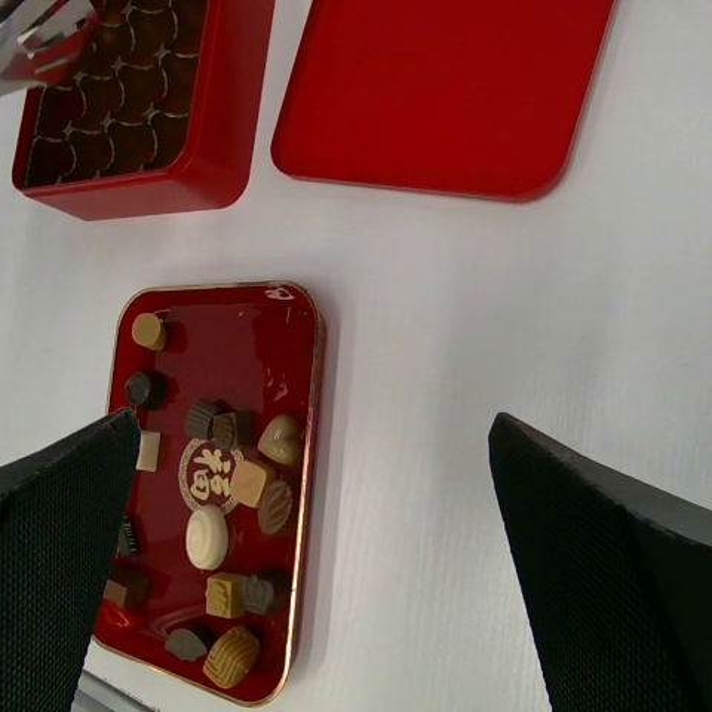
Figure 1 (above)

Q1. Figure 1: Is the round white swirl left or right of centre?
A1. left

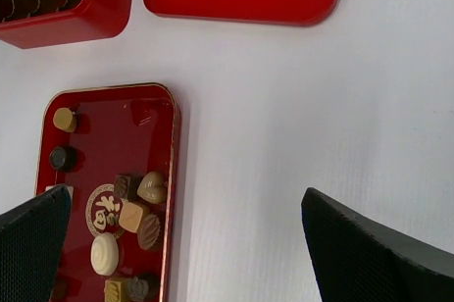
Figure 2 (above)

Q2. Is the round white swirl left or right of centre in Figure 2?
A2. left

